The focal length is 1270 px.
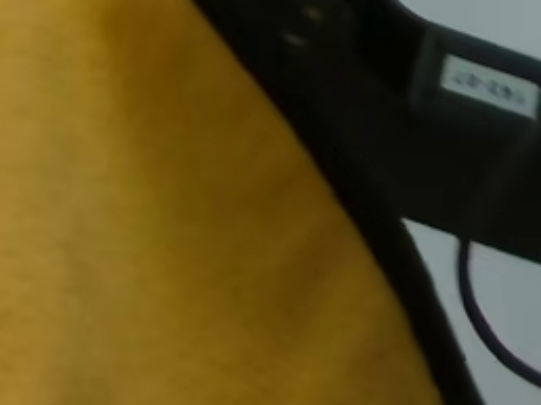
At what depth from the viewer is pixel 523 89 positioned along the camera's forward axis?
0.939 feet

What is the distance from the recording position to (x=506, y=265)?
726mm

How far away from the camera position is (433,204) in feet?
0.98

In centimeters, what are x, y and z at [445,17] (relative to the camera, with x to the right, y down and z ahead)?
(11.0, -11.6, 79.6)

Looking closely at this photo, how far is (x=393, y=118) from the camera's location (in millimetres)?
280

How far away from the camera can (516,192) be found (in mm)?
290

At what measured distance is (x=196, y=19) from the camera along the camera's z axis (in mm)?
238

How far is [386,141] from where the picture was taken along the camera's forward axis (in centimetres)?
28.6

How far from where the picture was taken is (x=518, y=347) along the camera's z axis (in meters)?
0.70

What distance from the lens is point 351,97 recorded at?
0.28 m

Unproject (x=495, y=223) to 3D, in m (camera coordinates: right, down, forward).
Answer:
(0.053, 0.005, 0.299)
